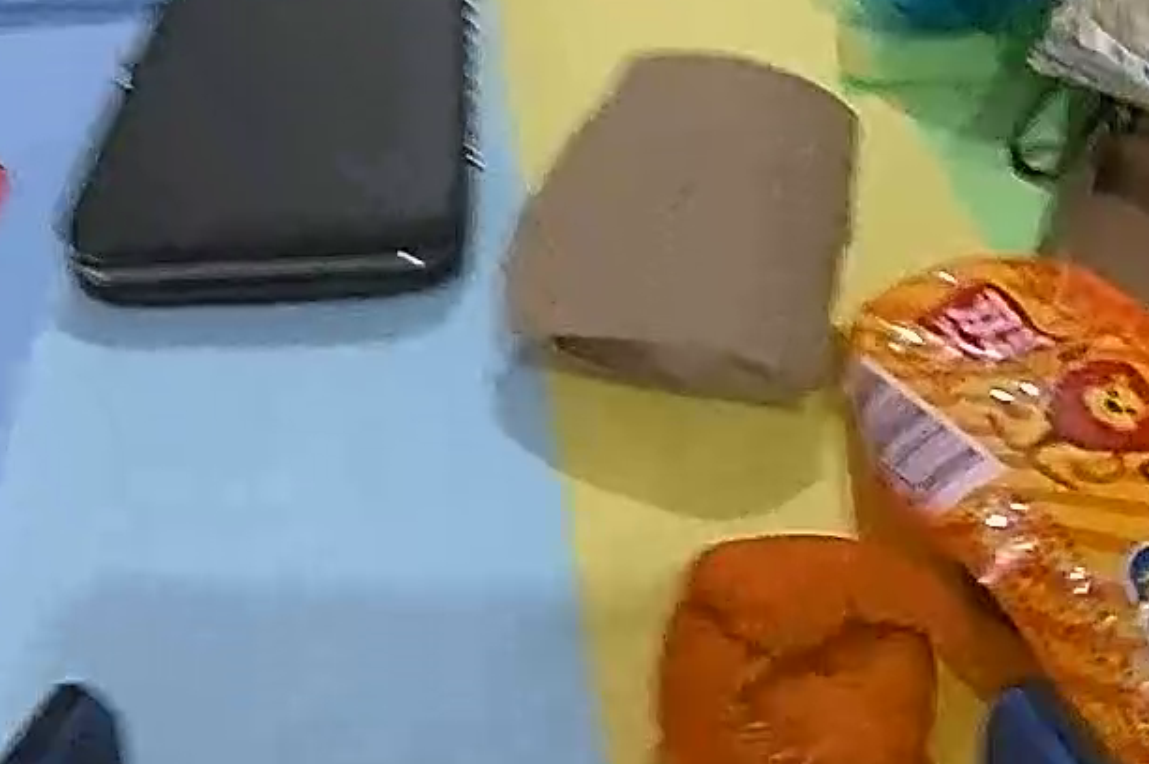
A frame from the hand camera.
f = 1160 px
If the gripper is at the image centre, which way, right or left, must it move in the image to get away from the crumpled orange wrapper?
left

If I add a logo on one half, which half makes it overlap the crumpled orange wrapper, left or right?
right

